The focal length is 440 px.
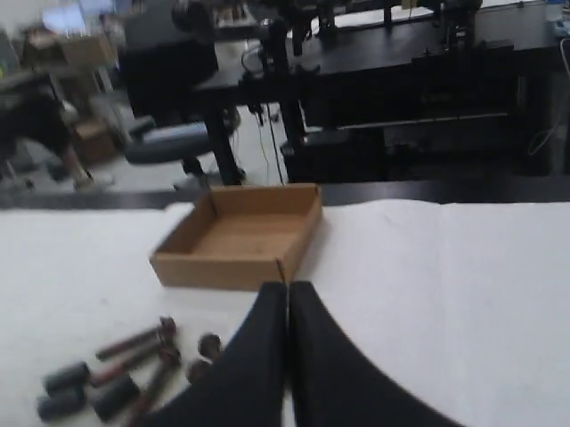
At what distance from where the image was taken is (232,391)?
6.8 centimetres

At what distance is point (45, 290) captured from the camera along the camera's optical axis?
1.277ft

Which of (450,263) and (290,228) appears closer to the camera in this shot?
(450,263)

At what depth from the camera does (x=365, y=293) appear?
354 mm

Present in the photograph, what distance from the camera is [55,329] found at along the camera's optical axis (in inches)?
13.69

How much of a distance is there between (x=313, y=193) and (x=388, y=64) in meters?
0.56

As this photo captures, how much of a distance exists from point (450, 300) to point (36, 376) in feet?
1.02

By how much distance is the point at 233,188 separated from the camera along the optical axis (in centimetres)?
48.5

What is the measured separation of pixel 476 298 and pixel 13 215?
0.50m

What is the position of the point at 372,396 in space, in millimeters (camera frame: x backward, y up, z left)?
(-67, -31, -13)

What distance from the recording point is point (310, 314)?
0.315 feet

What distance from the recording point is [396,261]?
0.38m

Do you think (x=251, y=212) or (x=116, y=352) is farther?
(x=251, y=212)

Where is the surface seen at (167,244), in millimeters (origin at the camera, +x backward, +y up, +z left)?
(-414, -48, 112)

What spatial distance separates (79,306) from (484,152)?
1.66 metres

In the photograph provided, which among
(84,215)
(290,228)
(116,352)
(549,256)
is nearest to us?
(116,352)

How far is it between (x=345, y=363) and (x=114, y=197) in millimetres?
538

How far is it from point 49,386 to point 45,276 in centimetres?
13.4

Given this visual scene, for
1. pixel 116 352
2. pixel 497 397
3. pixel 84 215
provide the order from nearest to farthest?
pixel 497 397 < pixel 116 352 < pixel 84 215

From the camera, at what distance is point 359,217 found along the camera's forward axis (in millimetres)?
443

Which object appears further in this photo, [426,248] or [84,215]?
[84,215]

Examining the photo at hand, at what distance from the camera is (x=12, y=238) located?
1.542 feet

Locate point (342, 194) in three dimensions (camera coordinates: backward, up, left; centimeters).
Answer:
(-48.7, -0.1, -6.3)
